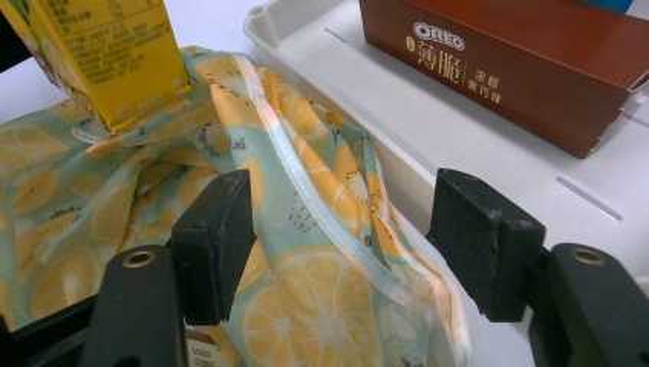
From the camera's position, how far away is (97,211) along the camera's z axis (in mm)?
203

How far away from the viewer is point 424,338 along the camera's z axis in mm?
112

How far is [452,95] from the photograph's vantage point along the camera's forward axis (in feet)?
0.777

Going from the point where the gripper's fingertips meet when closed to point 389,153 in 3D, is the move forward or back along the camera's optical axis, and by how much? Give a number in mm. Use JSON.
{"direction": "forward", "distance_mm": 70}

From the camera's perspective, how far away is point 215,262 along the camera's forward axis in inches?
2.73

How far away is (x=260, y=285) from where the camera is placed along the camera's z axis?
7.65 inches

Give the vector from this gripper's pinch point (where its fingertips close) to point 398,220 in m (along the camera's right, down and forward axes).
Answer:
(0.034, 0.015, 0.078)

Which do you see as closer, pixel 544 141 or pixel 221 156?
pixel 544 141

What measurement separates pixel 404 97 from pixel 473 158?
7.1cm

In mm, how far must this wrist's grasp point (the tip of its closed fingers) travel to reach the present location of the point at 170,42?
101

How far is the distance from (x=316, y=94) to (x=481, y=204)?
6.50 inches

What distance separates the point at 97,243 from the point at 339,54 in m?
0.232

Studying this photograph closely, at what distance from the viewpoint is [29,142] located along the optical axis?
18.1 cm

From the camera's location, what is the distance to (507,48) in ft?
0.589

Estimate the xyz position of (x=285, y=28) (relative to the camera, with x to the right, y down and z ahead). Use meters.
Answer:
(-0.036, -0.145, 0.311)

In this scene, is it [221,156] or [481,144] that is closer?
[481,144]

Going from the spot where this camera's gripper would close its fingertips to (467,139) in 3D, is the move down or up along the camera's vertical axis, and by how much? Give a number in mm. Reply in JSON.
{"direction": "up", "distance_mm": 34}

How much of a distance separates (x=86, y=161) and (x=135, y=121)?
91mm

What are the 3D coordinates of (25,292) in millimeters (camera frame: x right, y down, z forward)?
(-156, 57, 173)

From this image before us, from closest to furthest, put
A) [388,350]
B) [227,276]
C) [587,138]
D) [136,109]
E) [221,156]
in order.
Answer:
[227,276] → [388,350] → [136,109] → [587,138] → [221,156]

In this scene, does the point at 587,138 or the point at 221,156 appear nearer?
the point at 587,138

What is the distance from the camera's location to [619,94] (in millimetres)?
150

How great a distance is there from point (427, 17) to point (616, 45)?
98 mm

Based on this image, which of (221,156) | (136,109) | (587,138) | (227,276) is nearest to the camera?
(227,276)

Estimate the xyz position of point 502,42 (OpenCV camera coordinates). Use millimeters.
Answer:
(97, -77, 179)

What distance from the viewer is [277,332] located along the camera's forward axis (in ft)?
0.584
